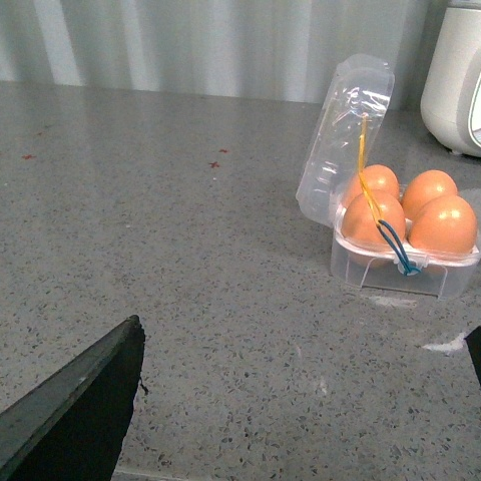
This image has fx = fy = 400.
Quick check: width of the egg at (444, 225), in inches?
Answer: around 1.6 inches
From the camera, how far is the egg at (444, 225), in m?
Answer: around 0.252 meters
